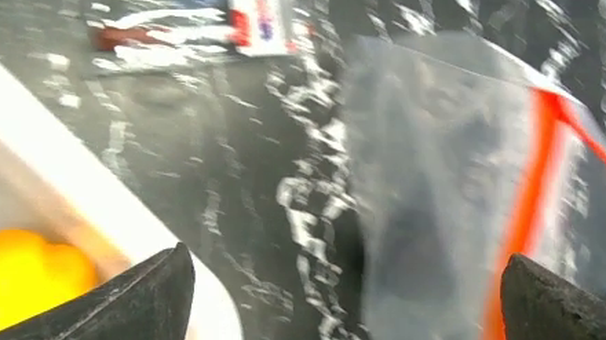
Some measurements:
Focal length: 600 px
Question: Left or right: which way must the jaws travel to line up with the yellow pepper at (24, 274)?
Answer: left

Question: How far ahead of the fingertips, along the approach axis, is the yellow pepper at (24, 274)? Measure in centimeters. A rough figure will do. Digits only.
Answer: 6

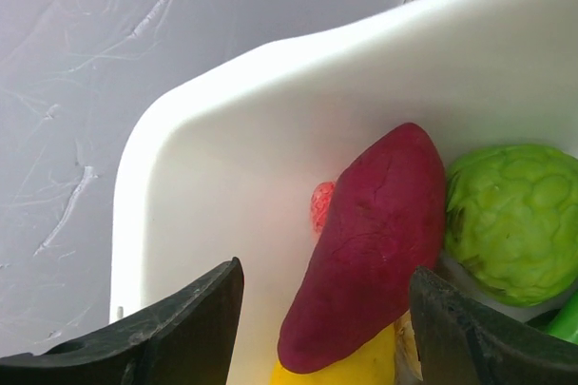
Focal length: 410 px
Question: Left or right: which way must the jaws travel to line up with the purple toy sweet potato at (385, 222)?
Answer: right

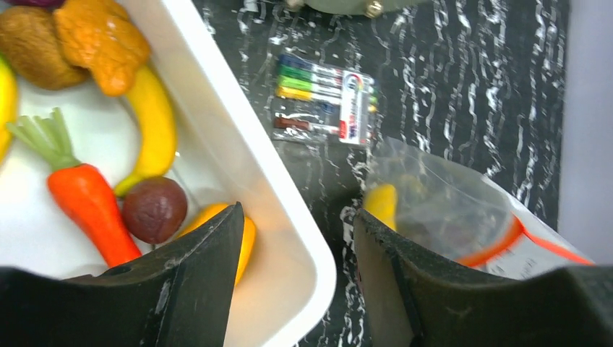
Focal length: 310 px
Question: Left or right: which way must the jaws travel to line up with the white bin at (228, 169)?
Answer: left

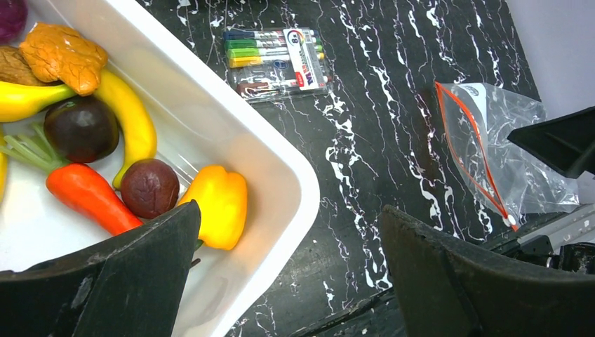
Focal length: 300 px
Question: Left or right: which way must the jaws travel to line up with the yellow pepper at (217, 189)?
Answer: left

